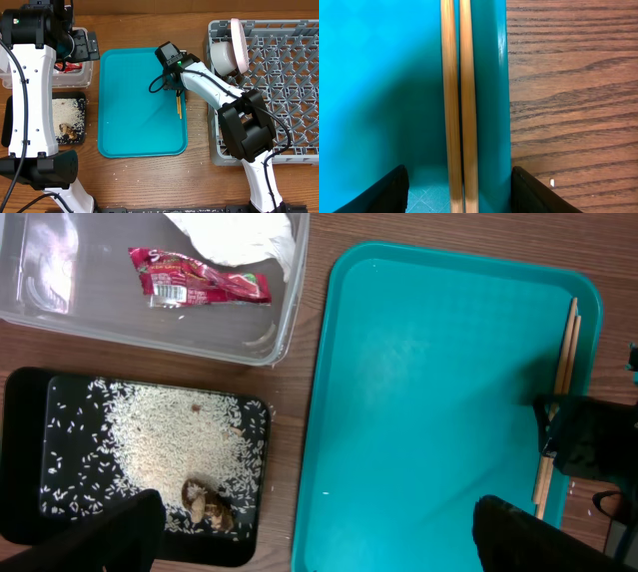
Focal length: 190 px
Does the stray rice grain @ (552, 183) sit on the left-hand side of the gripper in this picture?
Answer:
No
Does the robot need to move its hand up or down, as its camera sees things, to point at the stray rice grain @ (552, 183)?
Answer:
down
